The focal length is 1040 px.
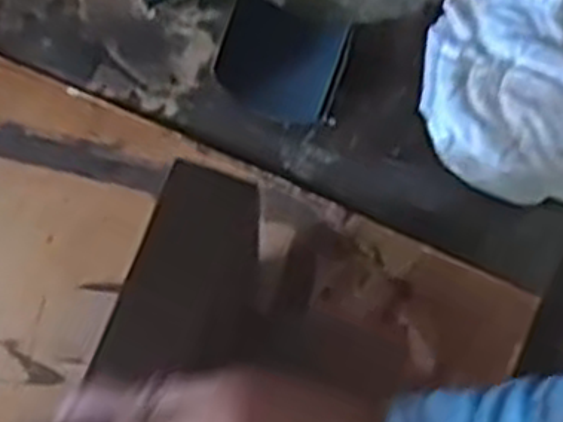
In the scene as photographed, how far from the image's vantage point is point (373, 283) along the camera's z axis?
696mm

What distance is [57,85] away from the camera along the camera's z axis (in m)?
0.75

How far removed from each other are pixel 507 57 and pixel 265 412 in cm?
47.1

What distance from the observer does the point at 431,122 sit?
75.1 cm

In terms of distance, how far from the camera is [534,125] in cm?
74.2

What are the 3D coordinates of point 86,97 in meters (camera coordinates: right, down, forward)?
(-0.140, -0.082, 0.751)

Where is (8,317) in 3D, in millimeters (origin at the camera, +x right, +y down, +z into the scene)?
(-180, 70, 684)

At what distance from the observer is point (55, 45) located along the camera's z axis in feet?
2.52

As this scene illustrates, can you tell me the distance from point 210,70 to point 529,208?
25.0 cm

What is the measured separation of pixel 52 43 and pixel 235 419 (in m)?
0.48

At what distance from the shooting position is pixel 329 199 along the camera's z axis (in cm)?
71.8

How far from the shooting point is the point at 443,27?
30.72 inches

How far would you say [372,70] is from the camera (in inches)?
30.21

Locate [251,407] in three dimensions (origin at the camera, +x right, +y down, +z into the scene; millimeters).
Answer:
(-10, 70, 365)

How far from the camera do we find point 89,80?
75.9 centimetres

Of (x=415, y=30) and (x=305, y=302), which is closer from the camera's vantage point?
(x=305, y=302)

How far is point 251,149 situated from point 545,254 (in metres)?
0.22

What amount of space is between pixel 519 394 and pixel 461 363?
1.025ft

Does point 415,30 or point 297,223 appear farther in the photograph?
point 415,30

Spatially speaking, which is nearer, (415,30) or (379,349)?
(379,349)

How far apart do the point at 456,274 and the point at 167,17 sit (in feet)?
0.94
